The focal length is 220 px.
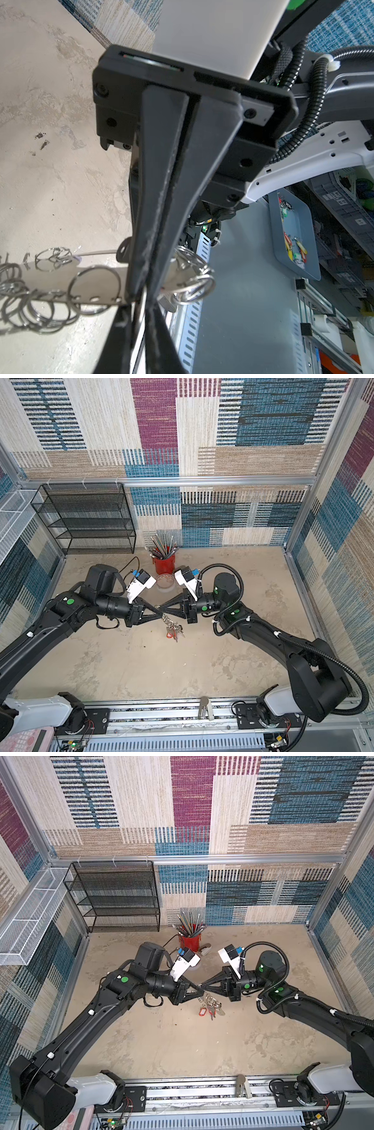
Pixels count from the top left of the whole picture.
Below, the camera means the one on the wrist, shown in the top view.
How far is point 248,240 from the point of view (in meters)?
0.710

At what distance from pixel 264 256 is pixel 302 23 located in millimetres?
662

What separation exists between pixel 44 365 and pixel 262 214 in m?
0.735

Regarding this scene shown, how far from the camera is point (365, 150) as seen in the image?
0.364 meters

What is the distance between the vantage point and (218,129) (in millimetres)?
95

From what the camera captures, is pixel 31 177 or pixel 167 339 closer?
pixel 167 339

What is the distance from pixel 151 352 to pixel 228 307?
533mm

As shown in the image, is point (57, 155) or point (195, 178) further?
point (57, 155)

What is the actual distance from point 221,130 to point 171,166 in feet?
0.086

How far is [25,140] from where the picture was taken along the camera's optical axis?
32.6 centimetres

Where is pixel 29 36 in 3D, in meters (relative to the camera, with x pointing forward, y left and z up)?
(0.404, 0.343, 0.313)

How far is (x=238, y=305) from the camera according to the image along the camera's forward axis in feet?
1.873

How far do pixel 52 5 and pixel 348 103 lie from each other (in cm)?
66.0

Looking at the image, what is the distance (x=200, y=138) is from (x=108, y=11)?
690 millimetres

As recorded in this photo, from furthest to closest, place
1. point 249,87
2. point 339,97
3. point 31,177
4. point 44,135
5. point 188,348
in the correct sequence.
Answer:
point 188,348 → point 44,135 → point 31,177 → point 339,97 → point 249,87

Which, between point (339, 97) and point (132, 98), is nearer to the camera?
point (132, 98)

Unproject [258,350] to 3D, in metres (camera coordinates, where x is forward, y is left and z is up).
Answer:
(0.561, -0.154, -0.350)

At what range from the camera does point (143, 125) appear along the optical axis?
88 mm

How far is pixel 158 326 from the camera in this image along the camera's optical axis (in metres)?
0.074

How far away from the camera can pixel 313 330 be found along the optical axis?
73.1 centimetres

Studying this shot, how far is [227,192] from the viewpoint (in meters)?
0.144

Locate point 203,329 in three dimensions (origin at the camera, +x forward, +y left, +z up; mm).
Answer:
(467, -28, -269)

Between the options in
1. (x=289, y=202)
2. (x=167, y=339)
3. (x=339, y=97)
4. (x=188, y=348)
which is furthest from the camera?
(x=289, y=202)
